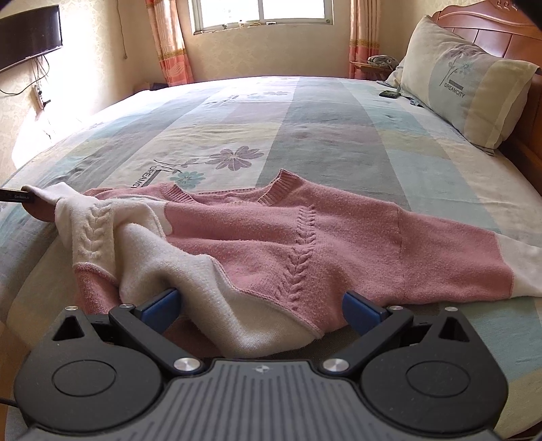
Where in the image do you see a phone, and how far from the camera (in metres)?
(387, 94), 0.933 metres

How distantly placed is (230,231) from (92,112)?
2.397m

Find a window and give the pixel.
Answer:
(261,15)

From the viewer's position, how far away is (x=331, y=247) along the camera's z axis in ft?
0.789

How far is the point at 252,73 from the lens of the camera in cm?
220.2

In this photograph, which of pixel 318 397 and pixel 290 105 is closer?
pixel 318 397

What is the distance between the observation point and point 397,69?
1.155 meters

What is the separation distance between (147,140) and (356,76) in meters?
2.110

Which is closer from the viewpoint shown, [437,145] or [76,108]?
[437,145]

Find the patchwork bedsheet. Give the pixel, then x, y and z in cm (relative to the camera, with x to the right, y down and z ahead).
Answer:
[322,129], at (14.2, -24.8, 55.6)

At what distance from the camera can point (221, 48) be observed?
2.062m

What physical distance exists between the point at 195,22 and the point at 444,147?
107.63 inches

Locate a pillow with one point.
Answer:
(464,84)

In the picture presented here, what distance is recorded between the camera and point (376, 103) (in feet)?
2.533

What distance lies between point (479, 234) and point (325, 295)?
27.5 centimetres

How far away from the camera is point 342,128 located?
56.1 centimetres

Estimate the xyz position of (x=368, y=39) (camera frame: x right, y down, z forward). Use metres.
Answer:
(0.955, -1.749, 1.634)

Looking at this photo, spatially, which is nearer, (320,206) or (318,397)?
(318,397)

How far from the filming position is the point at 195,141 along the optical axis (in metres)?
0.568

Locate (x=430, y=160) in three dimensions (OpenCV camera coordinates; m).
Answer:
(0.361, -0.157, 0.440)

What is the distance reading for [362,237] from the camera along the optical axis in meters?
0.270
